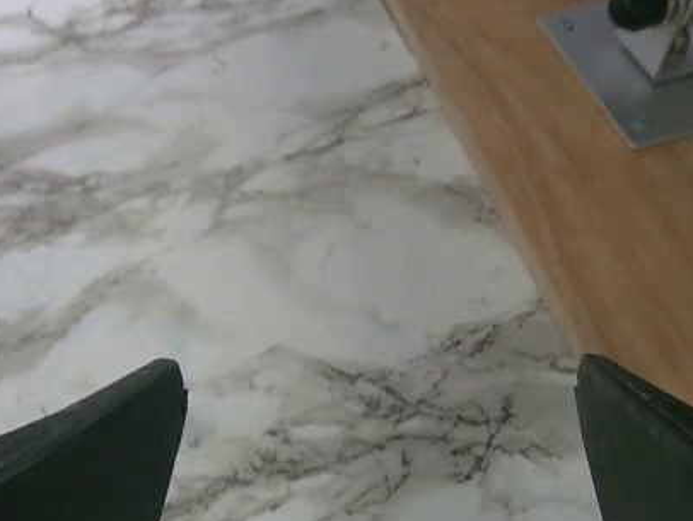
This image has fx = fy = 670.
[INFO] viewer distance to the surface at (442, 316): 26.6 centimeters.
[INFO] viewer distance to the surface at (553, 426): 23.6 centimeters.
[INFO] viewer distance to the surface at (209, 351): 26.3 centimeters.
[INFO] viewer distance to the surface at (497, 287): 27.2 centimeters.
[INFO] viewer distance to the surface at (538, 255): 26.9 centimeters.
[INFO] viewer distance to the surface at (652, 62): 30.7 centimeters.
